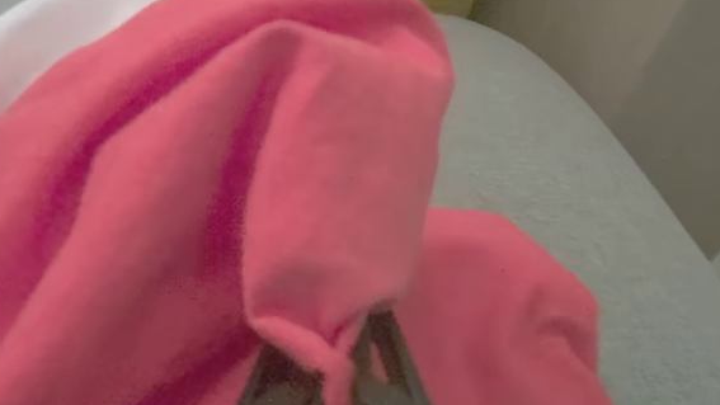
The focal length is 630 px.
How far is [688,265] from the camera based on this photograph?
310 millimetres

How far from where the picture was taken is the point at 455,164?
12.44 inches

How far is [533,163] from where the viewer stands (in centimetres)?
33.9

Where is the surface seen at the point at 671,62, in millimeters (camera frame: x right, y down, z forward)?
(196, -88, 413)

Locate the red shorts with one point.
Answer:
[60,255]

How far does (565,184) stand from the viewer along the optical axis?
0.333 meters

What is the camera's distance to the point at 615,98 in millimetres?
441

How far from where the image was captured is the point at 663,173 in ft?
1.527

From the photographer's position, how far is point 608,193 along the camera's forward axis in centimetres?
34.1

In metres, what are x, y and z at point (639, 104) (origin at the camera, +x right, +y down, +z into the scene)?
(0.186, -0.064, 0.432)

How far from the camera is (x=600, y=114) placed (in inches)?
17.86
